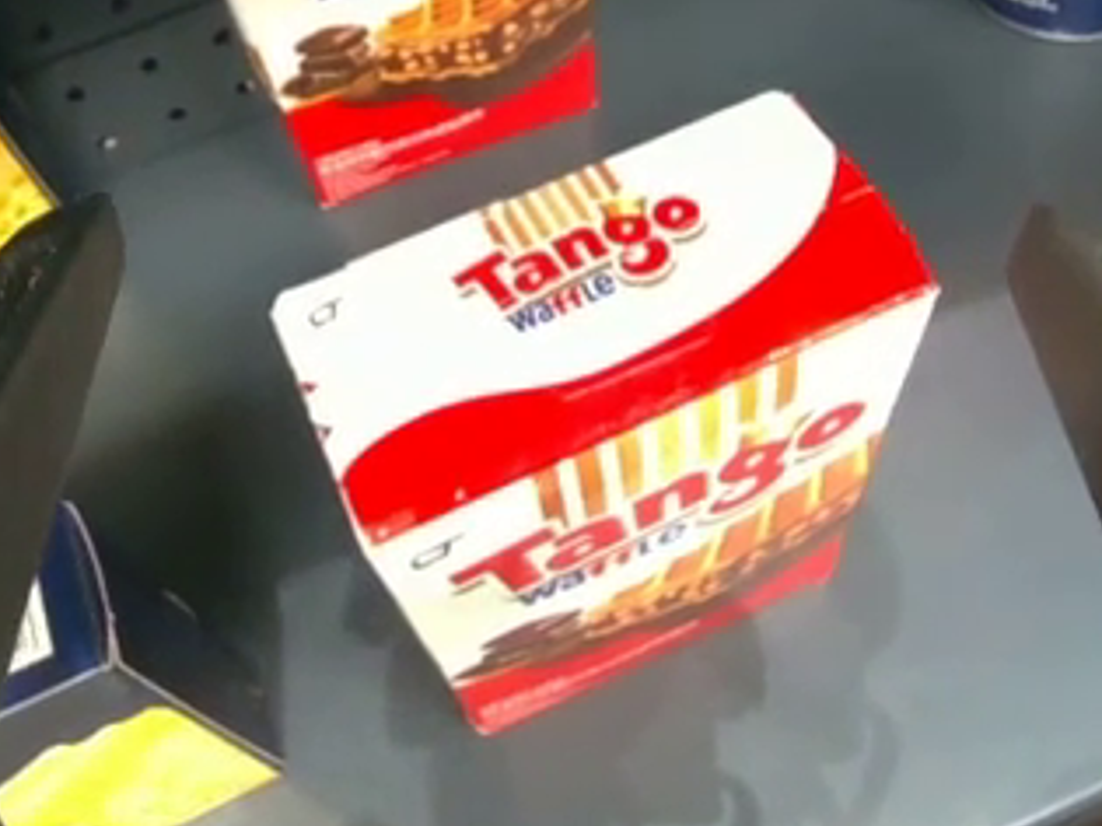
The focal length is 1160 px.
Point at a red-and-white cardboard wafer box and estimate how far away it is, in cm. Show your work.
Location: (603, 365)
Opposite edges: (357, 527), (924, 269)
Size in pixels = √((924 - 357)² + (527 - 269)²) = 623 px
Real size ≈ 9.6 cm
Depth = focal length · real size / size in pixels = 1160 · 9.6 / 623 = 17.9 cm
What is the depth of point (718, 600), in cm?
26.4
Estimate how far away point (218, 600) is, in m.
0.313
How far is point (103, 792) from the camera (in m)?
0.237
